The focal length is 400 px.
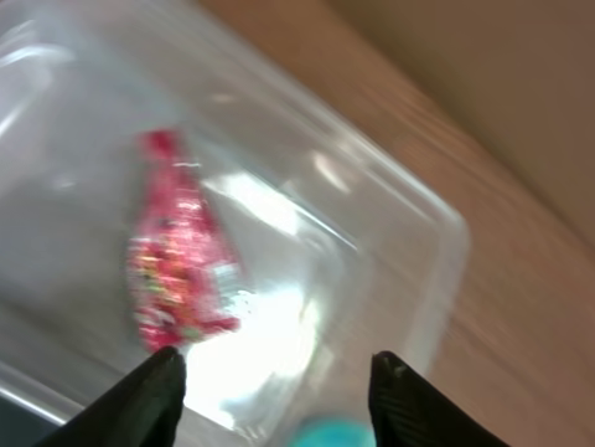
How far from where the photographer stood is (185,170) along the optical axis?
290 millimetres

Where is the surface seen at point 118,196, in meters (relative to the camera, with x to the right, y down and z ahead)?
(-0.123, -0.018, 0.271)

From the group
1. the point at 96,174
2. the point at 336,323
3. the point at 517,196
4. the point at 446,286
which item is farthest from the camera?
the point at 517,196

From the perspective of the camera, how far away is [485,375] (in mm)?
357

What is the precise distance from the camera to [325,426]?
0.957ft

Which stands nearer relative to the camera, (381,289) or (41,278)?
(41,278)

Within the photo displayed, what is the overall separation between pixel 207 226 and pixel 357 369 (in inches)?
6.27

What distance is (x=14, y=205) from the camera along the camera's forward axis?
247 mm

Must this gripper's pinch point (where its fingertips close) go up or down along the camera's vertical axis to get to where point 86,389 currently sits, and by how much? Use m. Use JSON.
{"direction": "down", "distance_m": 0.069}

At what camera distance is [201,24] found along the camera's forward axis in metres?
0.325

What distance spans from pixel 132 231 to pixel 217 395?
0.125 metres

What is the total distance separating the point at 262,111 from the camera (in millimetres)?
321

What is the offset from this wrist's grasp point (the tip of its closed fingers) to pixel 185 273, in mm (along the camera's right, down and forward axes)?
(-68, -1, 165)

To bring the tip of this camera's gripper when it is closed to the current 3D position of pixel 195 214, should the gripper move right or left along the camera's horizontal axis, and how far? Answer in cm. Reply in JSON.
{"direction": "left", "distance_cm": 6.4}

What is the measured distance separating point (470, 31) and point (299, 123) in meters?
0.152

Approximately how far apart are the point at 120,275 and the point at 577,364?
423mm

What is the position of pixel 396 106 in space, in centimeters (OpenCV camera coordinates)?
(9.2, -11.0, 38.2)

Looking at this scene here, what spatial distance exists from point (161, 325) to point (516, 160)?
35.7cm

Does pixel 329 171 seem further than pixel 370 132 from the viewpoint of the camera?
No

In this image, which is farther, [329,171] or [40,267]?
[329,171]

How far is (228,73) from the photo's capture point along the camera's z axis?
316 mm

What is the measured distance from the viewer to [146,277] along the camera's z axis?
0.261 meters

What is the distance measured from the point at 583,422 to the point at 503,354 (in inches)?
4.28

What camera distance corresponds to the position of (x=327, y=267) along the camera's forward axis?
0.314m

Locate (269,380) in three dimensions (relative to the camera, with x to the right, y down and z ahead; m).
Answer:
(-0.020, 0.110, 0.282)

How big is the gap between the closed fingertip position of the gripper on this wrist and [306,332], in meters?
0.210

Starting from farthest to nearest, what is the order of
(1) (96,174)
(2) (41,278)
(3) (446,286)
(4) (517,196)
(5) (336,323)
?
(4) (517,196) > (3) (446,286) > (5) (336,323) > (1) (96,174) > (2) (41,278)
